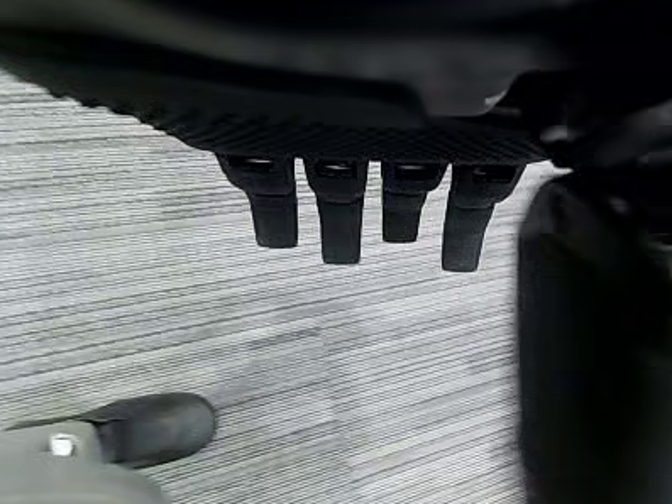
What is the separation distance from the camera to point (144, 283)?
551 mm

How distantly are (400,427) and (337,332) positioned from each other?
0.131 m

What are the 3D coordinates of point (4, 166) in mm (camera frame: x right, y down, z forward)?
(-318, -83, 546)

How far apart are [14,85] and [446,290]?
0.503 meters

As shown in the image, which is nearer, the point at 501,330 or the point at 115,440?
the point at 115,440

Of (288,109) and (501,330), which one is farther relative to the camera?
(501,330)

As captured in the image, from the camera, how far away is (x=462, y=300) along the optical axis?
24.48 inches

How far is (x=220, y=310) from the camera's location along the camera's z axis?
560mm

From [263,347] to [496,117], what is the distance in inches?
20.40

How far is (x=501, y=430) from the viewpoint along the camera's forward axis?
607 millimetres

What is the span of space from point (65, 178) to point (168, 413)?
0.256 meters

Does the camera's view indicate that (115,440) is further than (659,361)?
Yes

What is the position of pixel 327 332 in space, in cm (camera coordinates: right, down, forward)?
(-0.8, 9.0, 58.1)

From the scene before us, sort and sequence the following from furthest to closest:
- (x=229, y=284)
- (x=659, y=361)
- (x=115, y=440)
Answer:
(x=229, y=284)
(x=115, y=440)
(x=659, y=361)

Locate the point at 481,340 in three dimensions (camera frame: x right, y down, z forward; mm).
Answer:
(181, 110, 619)

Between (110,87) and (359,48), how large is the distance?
32 mm

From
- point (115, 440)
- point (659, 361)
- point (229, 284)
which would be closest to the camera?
point (659, 361)

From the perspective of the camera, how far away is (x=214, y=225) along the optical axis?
57.3cm

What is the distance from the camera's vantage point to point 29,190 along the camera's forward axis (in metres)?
0.546

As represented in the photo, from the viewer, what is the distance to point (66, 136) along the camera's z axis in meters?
0.560

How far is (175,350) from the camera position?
546 millimetres

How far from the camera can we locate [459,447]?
59.4 centimetres

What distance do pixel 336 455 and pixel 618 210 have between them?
55.3cm
